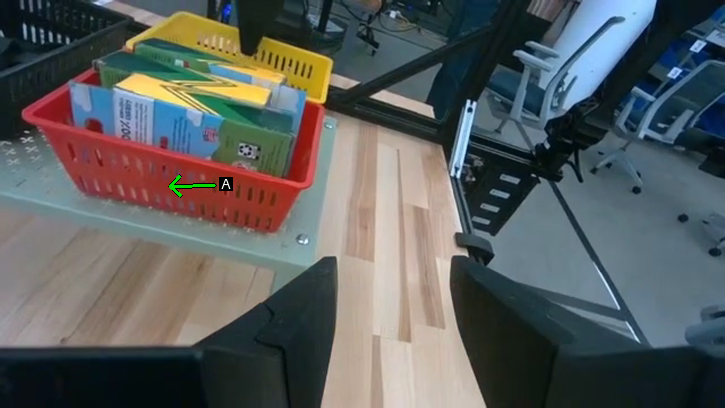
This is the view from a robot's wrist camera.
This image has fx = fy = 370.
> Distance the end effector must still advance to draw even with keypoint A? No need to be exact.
12cm
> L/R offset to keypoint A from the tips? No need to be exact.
13cm to the left
